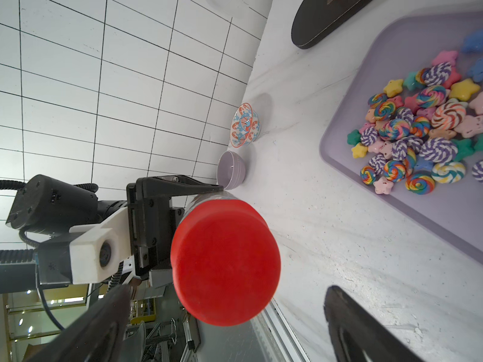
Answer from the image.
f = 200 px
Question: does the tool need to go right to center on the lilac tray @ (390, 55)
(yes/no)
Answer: Yes.

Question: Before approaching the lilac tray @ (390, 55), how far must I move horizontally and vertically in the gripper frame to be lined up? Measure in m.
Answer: You'd move 0.247m to the right and 0.109m up.

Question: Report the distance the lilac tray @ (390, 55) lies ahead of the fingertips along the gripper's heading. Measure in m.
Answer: Close to 0.294m.

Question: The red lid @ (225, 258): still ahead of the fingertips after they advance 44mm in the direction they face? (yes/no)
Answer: No.

